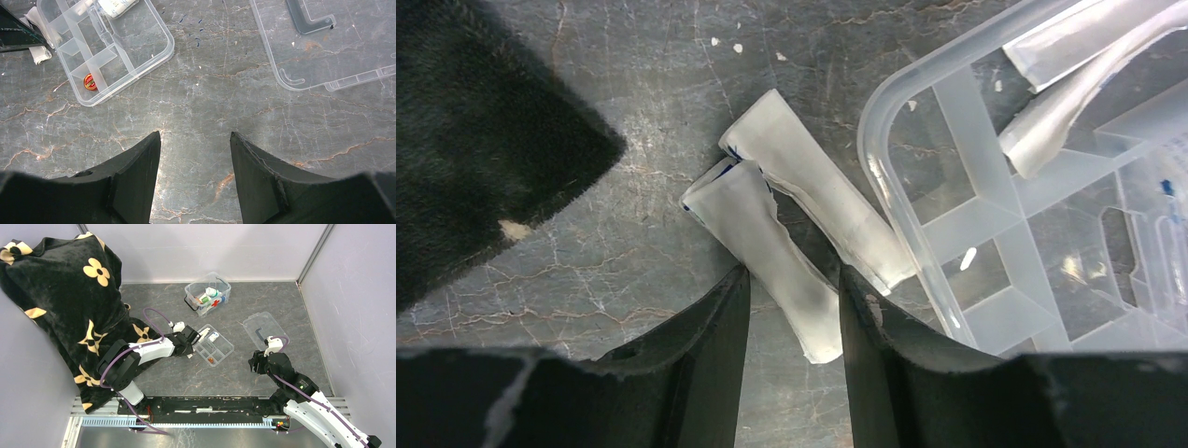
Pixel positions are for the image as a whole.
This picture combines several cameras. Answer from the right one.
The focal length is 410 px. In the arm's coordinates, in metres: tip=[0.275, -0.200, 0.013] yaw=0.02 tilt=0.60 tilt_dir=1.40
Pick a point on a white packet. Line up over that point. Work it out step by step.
White packet: at (770, 243)
Where the gripper would land: (792, 275)
Offset right in the image ≈ -0.008 m
Offset up in the image ≈ 0.014 m
Image right, in the arm's axes = (cos(yaw), sin(yaw)) = (cos(0.02), sin(0.02)) = (1.000, 0.020)
Image up, in the arm's axes = (-sin(yaw), cos(yaw)) = (-0.020, 1.000)
Move = offset right · image right + offset up · image up = -0.008 · (1.000, 0.020) + 0.014 · (-0.020, 1.000) = (-0.008, 0.014) m
New position = tip + move = (0.275, -0.200) + (-0.008, 0.014) = (0.267, -0.186) m
Distance to move = √((-0.008)² + 0.014²) = 0.016 m
Lined up before the move (within 0.02 m)? 0.016 < 0.02, so yes
